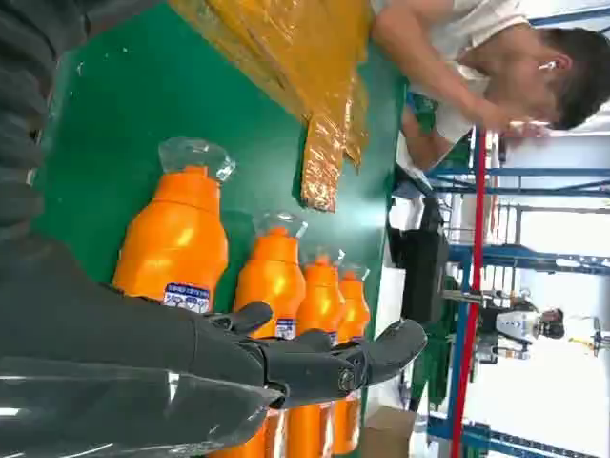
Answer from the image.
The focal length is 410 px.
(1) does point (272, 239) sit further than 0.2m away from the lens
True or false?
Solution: True
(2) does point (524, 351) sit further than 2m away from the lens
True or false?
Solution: True
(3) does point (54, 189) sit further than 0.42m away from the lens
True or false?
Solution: False
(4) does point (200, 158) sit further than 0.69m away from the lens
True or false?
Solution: False
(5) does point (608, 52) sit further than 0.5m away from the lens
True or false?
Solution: True
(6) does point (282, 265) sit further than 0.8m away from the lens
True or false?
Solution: False
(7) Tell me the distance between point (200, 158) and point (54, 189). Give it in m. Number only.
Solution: 0.111
